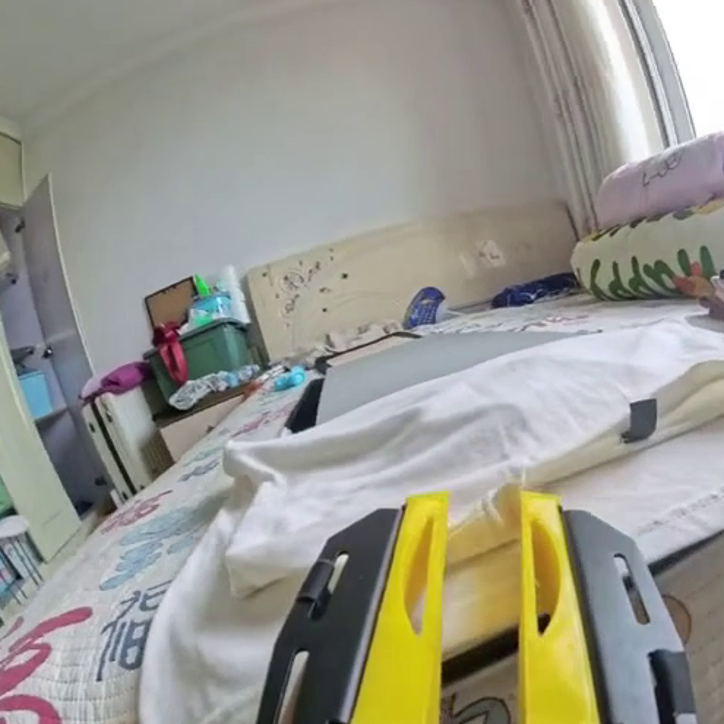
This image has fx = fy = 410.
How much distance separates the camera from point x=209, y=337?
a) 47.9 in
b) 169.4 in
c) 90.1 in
b)
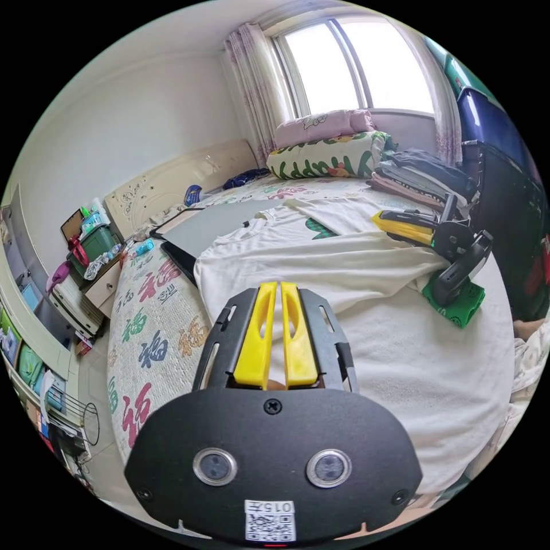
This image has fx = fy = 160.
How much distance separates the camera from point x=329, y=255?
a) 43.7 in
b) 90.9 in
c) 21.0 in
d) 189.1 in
c)
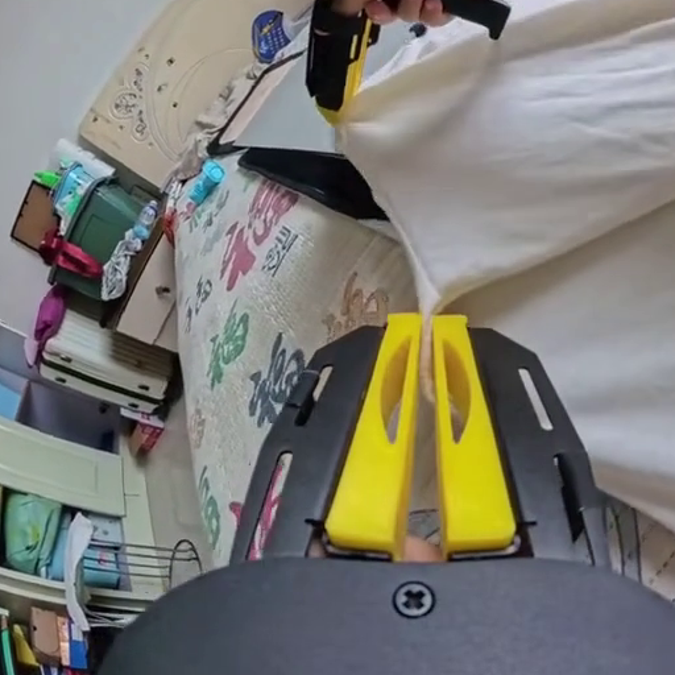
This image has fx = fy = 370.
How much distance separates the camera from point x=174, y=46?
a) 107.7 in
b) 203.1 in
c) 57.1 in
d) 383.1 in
a)
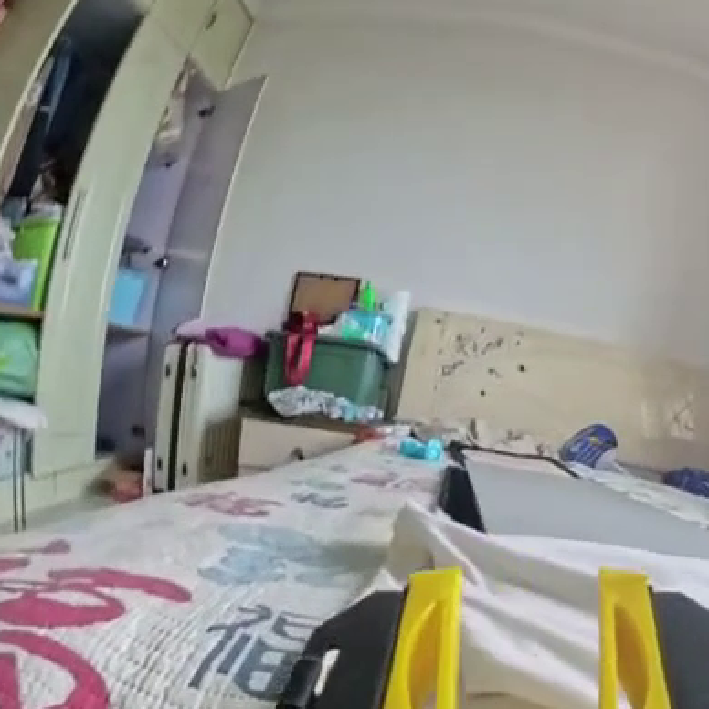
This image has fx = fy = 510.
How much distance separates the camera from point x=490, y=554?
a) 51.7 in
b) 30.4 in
b)
